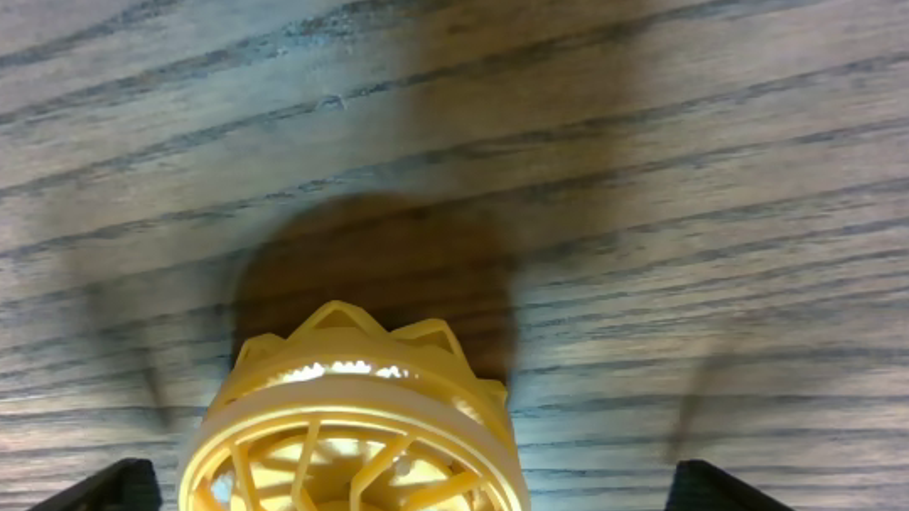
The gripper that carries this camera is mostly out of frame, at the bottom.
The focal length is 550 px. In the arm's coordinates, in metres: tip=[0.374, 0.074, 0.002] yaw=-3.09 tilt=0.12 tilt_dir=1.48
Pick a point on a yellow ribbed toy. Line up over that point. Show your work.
Yellow ribbed toy: pixel (356, 454)
Where the gripper would land: (405, 449)
Error right in the image ~ -0.006 m
Error up in the image ~ 0.024 m
Image right, in the arm's axes = (cos(yaw), sin(yaw)) = (cos(-3.09), sin(-3.09)) = (-0.999, -0.052)
Image up, in the arm's axes = (-sin(yaw), cos(yaw)) = (0.052, -0.999)
Move = error right * image right + error up * image up = -0.006 * (-0.999, -0.052) + 0.024 * (0.052, -0.999) = (0.007, -0.024) m
New position = tip + move = (0.374, 0.074) + (0.007, -0.024) = (0.381, 0.050) m
Length of the move = sqrt(0.007**2 + (-0.024)**2) = 0.025 m
Lined up to begin with (within 0.02 m)? 0.025 >= 0.02, so no
